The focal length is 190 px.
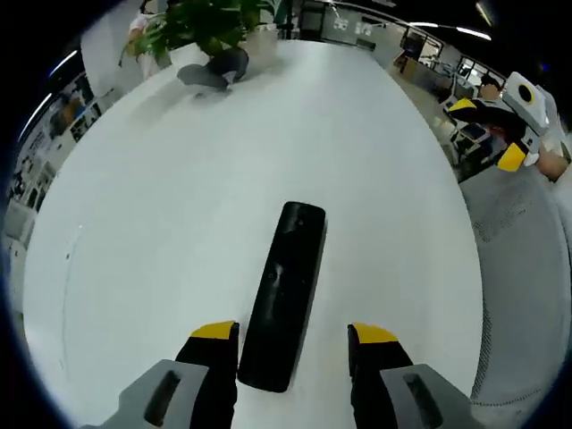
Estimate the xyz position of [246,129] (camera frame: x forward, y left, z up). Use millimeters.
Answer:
(228, 69, 140)

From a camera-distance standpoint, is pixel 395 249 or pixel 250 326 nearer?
pixel 250 326

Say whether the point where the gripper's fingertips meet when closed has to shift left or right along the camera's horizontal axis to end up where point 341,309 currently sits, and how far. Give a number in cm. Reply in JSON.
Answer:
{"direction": "right", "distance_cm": 4.0}

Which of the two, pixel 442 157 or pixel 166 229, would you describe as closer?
pixel 166 229

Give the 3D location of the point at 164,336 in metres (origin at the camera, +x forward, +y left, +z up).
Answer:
(0.116, 0.115, -0.093)

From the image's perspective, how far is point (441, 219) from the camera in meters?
0.186

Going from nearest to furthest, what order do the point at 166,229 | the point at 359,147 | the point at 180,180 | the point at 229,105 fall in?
the point at 166,229, the point at 180,180, the point at 359,147, the point at 229,105

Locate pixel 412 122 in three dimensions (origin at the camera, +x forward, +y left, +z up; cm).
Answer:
(28.7, -24.0, 22.1)

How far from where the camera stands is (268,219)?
17.1 centimetres

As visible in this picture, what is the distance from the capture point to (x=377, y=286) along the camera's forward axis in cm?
15.0

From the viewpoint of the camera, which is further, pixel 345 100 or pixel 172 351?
pixel 345 100

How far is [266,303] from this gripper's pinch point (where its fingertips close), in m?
0.018

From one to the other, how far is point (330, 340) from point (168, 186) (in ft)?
0.758

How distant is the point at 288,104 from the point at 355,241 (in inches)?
9.92

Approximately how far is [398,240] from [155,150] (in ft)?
1.129

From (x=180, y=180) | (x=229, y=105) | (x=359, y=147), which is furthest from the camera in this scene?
(x=229, y=105)

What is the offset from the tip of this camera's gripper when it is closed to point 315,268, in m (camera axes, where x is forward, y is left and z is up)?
(0.015, -0.017, 0.022)

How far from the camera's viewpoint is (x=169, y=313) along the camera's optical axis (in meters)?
0.126

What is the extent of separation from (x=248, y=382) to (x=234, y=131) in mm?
278

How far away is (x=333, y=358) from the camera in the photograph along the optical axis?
0.402 feet

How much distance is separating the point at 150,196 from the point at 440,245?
345mm

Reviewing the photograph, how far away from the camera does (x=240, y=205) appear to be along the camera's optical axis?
0.575 ft

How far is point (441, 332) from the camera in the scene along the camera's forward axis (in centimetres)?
12.9

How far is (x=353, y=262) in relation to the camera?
0.158 meters

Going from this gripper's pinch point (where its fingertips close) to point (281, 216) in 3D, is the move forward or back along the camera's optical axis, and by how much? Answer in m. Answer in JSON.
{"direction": "forward", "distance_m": 0.035}

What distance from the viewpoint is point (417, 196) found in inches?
7.78

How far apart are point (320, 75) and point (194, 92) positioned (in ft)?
1.011
